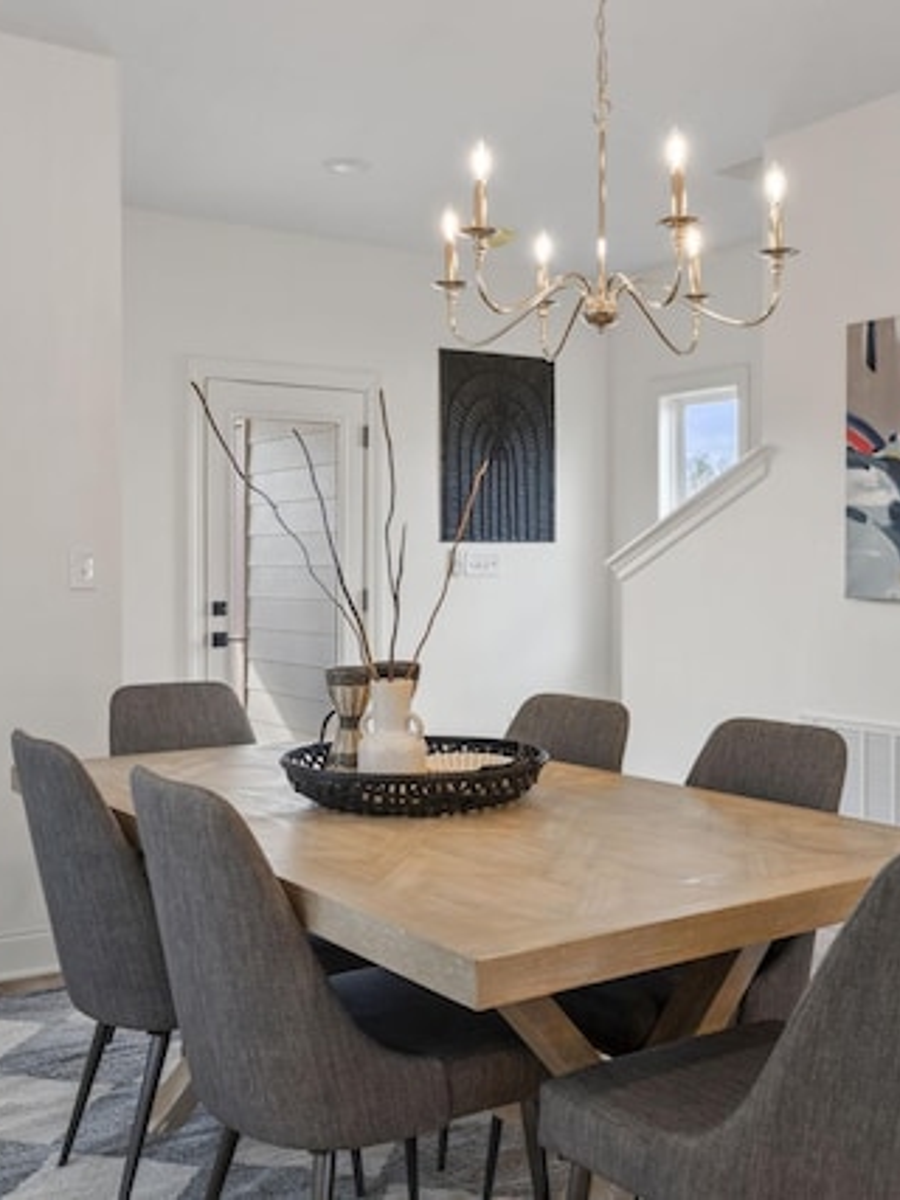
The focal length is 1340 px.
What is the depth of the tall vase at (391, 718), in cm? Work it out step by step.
Edge pixels: (394, 661), (391, 774)
True size: about 21.9 cm
Size in pixels = sqrt((394 - 391)^2 + (774 - 661)^2) = 113 px
Distance = focal length * true size / size in pixels = 1340 * 21.9 / 113 = 259.7 cm
